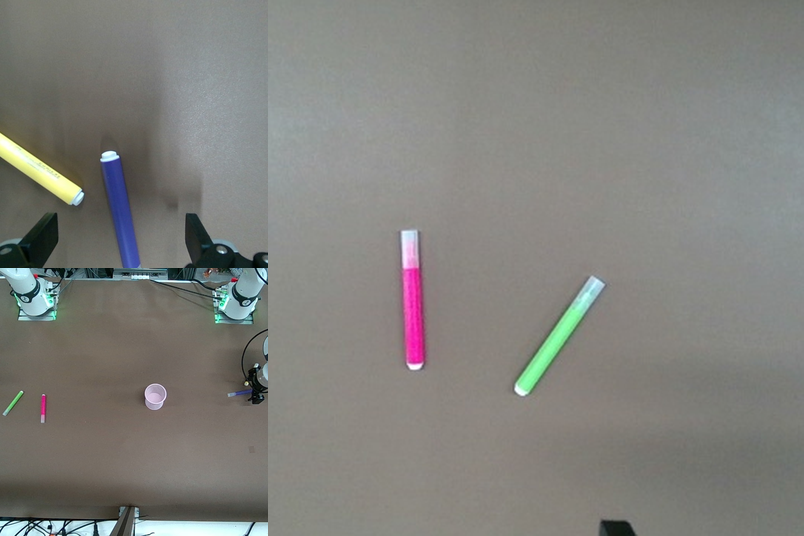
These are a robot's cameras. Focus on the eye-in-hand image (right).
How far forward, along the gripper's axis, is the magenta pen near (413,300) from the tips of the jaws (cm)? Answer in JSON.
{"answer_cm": 40.9}
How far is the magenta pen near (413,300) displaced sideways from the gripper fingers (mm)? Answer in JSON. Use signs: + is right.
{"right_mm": -38}
